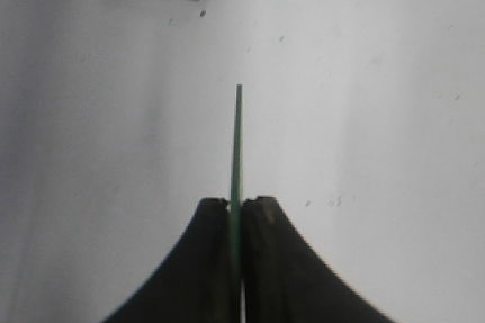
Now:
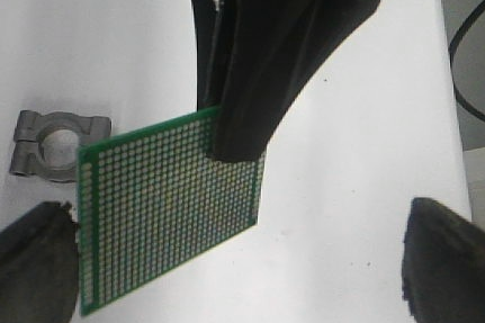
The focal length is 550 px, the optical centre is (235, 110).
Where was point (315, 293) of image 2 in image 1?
[401, 119]
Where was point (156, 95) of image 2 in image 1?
out of view
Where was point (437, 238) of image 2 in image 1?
on the gripper
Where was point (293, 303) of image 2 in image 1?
[378, 125]
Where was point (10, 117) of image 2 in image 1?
out of view
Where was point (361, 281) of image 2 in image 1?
[448, 113]
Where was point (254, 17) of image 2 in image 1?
out of view
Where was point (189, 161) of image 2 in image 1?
moved
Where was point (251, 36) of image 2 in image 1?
out of view
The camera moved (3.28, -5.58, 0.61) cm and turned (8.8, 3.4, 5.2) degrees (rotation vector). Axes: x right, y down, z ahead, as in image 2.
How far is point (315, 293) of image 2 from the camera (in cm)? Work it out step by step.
Same point in image 1: (401, 119)
Lens distortion: small
Without the rotation = (401, 119) rotated by (-8.8, -3.4, -5.2) degrees = (372, 190)
Parallax in y = 190 - 293 = -103 px
Pixels from centre = 190 - 110 = 80 px
Depth = (focal length * move down - pixels from centre * move ahead) / parallax = (550 * (-5.58) - 80 * 0.61) / (-103) = (-3069 - 48.8) / (-103) = -3117.8 / (-103) = 30.3 cm
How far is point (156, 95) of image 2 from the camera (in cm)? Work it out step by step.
Same point in image 1: out of view, so can't triangulate
Estimated depth ≈ 34.6 cm
